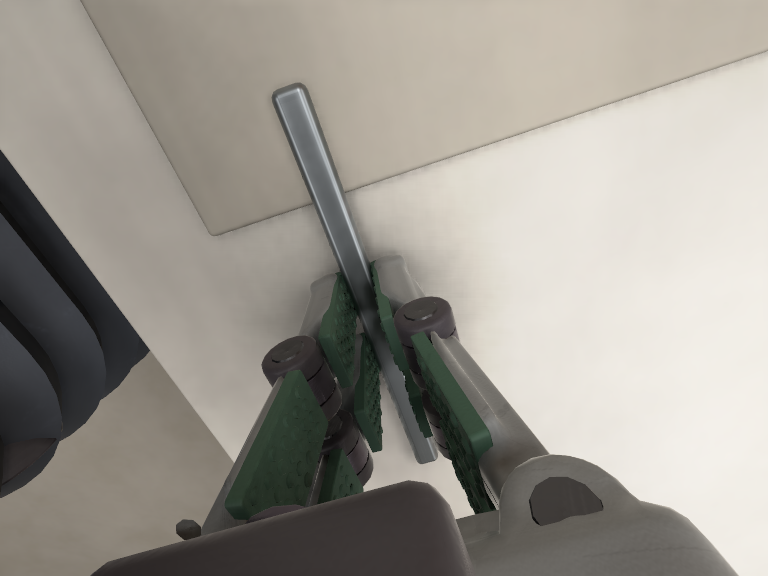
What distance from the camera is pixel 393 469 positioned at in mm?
192

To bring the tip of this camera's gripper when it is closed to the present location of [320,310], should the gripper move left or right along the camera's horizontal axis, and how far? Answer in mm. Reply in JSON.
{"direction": "left", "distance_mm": 18}

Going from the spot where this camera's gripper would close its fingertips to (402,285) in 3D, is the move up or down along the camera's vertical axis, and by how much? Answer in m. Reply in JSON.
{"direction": "up", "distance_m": 0.021}

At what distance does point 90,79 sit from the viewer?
0.108 metres

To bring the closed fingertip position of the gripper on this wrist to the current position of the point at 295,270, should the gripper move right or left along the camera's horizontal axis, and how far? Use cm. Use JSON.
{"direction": "left", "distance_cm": 3.2}

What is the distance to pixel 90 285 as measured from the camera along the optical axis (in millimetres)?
222

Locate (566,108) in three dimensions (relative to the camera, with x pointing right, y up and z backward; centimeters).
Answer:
(6.1, 6.0, -11.8)

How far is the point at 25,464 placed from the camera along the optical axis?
17.5cm

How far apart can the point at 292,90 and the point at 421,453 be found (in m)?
0.168

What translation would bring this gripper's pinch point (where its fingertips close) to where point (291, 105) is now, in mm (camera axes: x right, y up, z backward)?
(-26, 77, 25)

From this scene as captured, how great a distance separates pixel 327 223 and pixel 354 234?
0.41 inches

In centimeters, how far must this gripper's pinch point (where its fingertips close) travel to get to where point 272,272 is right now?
4.9

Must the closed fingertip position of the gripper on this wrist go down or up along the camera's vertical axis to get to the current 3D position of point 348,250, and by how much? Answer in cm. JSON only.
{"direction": "up", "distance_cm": 3.4}

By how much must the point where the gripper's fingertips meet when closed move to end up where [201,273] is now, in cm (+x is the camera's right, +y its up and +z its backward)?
(-6.8, 2.6, -0.2)

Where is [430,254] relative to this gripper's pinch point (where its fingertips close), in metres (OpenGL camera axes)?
(0.021, 0.033, -0.005)

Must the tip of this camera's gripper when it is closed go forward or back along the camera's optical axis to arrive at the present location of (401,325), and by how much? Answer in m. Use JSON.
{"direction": "back", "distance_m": 0.045}

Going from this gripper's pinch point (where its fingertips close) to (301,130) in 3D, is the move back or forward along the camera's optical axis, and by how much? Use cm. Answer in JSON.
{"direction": "back", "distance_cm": 2.2}

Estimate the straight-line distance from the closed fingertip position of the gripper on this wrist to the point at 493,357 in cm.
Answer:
6.2

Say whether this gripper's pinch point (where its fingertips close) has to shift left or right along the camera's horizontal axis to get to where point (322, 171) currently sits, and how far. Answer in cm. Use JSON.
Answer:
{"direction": "left", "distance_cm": 1.8}
